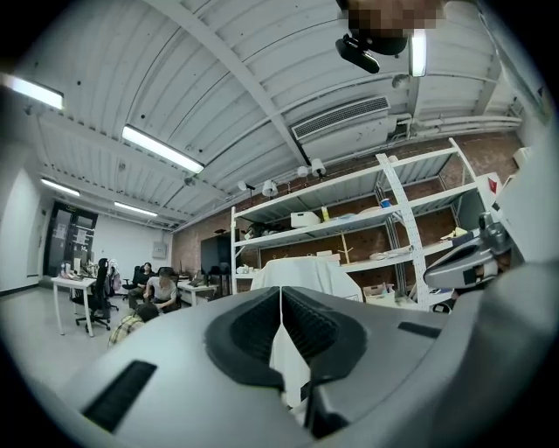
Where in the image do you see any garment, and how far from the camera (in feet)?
(311, 273), 1.7 ft

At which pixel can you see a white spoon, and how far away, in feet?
not in this picture

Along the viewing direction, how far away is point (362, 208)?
5.2 ft

